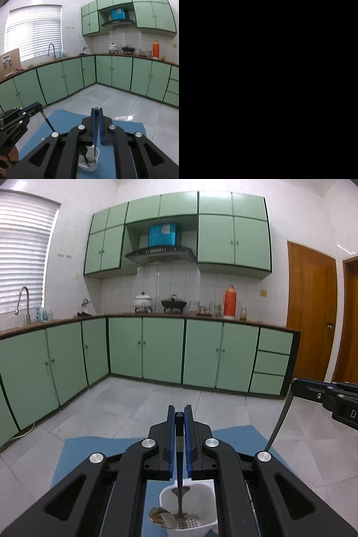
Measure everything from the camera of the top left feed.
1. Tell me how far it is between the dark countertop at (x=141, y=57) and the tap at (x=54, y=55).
I'd say 1.72 m.
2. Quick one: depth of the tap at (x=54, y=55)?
1.63 m from the camera.
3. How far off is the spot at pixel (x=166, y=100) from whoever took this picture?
It's roughly 1.03 m from the lens.
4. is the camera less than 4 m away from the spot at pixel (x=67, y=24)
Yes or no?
Yes.
